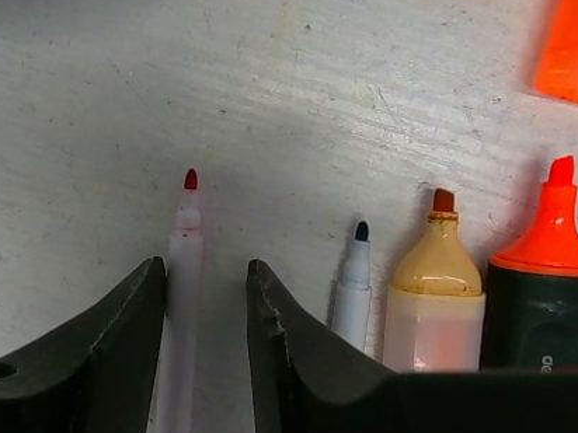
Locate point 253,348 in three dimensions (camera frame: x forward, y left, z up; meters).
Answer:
(0.138, 0.009, -0.033)

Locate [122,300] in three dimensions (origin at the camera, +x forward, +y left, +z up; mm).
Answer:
(109, 34, -17)

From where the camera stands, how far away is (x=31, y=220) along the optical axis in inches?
5.80

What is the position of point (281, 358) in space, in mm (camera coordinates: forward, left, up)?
(85, 1, -22)

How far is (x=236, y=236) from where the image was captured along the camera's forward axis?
0.490ft

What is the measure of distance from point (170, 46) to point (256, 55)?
0.075ft

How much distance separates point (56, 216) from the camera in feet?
0.483

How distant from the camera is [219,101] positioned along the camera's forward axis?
0.145 meters

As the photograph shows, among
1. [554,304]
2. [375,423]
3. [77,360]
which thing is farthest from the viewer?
[554,304]

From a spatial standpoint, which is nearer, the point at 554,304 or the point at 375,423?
the point at 375,423

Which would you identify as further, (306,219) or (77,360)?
(306,219)

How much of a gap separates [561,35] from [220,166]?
8.9 cm

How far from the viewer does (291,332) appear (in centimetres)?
9.6

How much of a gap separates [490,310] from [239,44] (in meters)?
0.093

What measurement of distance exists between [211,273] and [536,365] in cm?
8.4

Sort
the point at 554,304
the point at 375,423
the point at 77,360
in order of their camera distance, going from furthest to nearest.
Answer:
the point at 554,304, the point at 77,360, the point at 375,423

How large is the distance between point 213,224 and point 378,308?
0.164ft

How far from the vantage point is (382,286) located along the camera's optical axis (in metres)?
0.152

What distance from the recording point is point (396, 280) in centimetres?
14.3

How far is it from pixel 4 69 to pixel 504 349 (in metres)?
0.150

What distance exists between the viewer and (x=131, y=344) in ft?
0.336

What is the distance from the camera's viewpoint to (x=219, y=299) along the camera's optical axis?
15.1 cm
